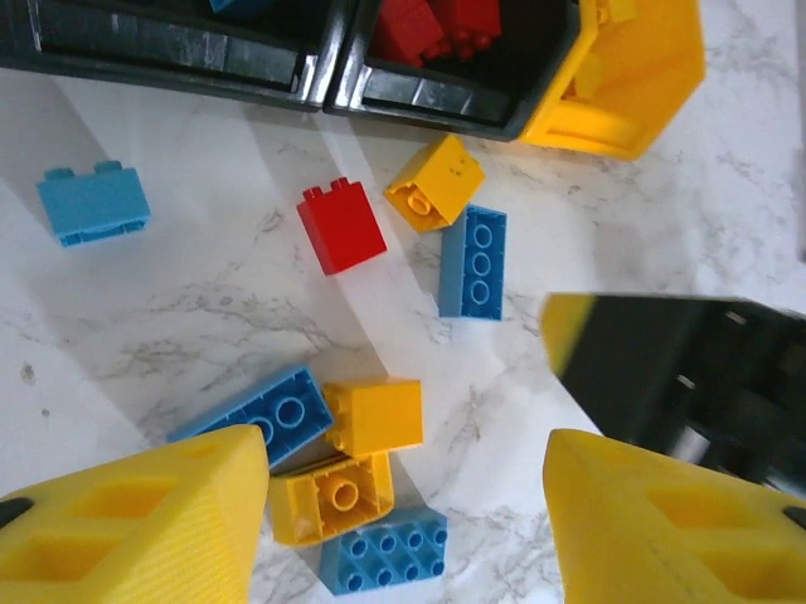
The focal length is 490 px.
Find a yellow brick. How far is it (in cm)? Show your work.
Location: (435, 188)
Edge pixels: (403, 216), (470, 156)
Size in the image = √((470 − 403)² + (216 − 156)²) = 90 px
Physical size ≈ 4.9 cm
Distance from the camera = focal length × physical size ÷ size in the image = 490 × 4.9 ÷ 90 = 26.7 cm
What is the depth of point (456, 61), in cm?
29.0
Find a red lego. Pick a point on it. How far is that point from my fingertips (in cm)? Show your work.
Where the fingertips would meet: pixel (406, 453), depth ≈ 9.5 cm
Red lego: pixel (340, 223), depth ≈ 24.1 cm
Forward = object depth − fingertip depth = 24.1 − 9.5 = 14.6 cm
Right of the fingertips ≈ -3.1 cm
Down from the fingertips ≈ -6.7 cm
Straight-line distance = √(forward² + right² + down²) = √(14.6² + (-3.1)² + (-6.7)²) = 16.4 cm
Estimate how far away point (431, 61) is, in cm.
27.9
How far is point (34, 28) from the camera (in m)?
0.160
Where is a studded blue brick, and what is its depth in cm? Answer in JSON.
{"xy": [96, 206], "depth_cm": 17.3}
